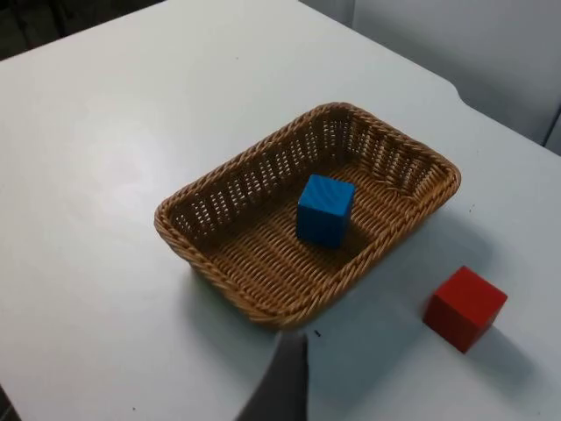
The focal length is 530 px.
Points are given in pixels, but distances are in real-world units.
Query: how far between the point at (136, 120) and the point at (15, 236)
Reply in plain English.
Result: Approximately 227mm.
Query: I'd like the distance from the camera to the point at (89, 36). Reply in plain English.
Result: Roughly 866mm from the viewpoint.
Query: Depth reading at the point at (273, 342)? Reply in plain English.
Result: Its depth is about 506mm.
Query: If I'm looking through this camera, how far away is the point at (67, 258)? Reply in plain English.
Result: The depth is 567mm.
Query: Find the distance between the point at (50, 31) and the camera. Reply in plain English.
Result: Close to 2221mm.
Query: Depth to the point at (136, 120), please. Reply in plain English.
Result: The camera is 725mm from the point at (136, 120).
